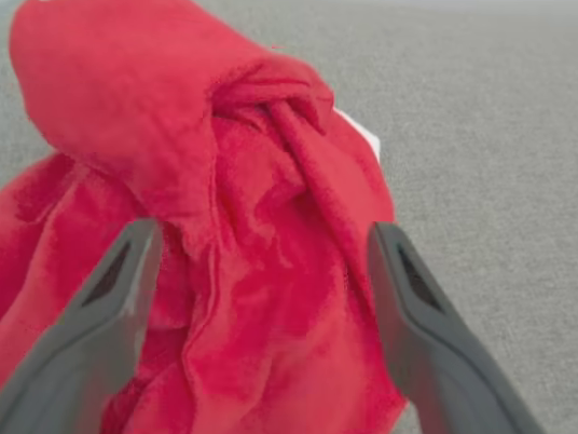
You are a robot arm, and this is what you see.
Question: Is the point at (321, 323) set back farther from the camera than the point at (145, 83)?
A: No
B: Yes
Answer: B

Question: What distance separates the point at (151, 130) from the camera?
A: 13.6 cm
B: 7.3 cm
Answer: A

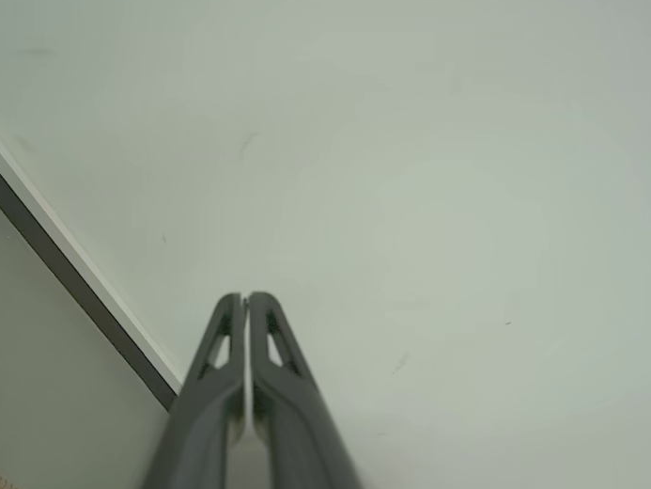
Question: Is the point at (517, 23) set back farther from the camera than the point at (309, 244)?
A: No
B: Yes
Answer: A

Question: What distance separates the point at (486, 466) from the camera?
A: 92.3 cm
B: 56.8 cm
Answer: A

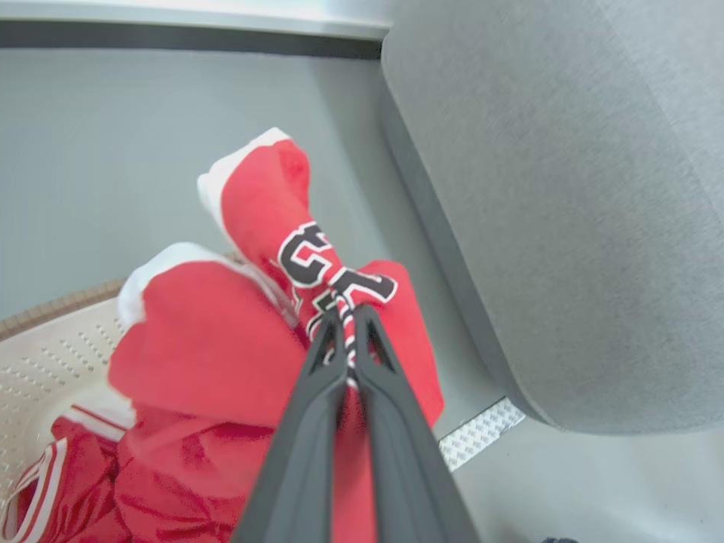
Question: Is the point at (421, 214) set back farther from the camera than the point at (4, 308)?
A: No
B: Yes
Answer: B

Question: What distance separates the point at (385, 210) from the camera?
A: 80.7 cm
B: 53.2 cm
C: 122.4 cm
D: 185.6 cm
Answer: B

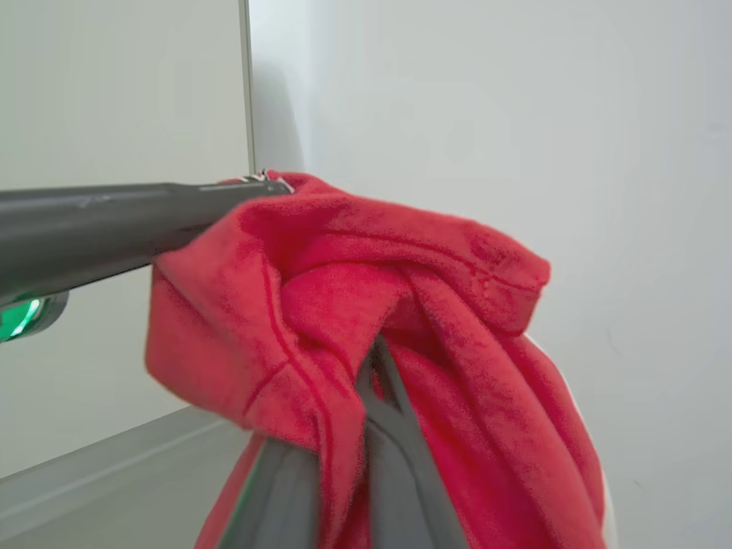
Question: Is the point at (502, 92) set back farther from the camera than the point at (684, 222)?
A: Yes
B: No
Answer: A

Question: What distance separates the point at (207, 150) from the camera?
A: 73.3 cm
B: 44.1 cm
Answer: A

